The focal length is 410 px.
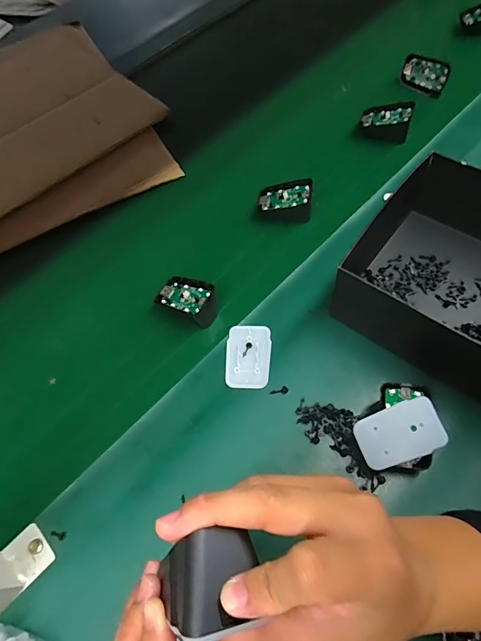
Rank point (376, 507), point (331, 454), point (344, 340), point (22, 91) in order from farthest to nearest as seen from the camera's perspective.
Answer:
point (22, 91)
point (344, 340)
point (331, 454)
point (376, 507)

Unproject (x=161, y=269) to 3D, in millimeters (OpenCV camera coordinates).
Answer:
(-95, -62, 487)

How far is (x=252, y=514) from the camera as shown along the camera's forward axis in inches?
7.19

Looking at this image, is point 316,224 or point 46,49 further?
point 46,49

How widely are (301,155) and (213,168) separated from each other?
0.12 metres

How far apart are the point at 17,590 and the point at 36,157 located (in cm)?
53.8

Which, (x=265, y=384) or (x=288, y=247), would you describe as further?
(x=288, y=247)

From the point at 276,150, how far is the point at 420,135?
0.20 meters

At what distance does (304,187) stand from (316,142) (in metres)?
0.11

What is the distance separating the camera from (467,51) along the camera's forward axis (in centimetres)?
67.1

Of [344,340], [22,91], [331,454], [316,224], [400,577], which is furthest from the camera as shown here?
[22,91]

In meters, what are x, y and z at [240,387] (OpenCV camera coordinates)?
(0.000, 0.066, 0.398)

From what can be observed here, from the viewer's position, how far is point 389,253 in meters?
0.46

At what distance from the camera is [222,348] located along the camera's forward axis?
422mm

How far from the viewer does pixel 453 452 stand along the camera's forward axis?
1.170ft

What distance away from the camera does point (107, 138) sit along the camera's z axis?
615mm

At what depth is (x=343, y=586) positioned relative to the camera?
0.514 feet

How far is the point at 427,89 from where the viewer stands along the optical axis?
0.61 m

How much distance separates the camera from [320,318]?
425mm

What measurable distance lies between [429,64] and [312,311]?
44.3 cm

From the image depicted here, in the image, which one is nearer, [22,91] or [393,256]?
[393,256]

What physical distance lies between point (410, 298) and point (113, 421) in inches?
13.05

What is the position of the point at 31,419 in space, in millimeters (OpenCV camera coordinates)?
(-216, 102, 418)
